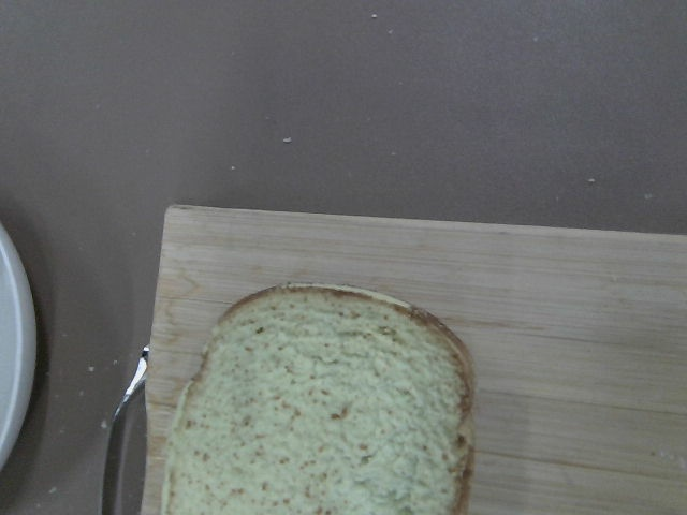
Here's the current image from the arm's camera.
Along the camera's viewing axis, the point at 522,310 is 19.3 centimeters out.
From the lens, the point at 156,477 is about 21.2 centimeters away.
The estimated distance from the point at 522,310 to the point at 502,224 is 3.5 centimeters.
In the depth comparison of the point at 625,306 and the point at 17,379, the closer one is the point at 625,306.
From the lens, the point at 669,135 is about 20.6 centimeters away.
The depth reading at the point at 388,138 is 22.7 centimeters.
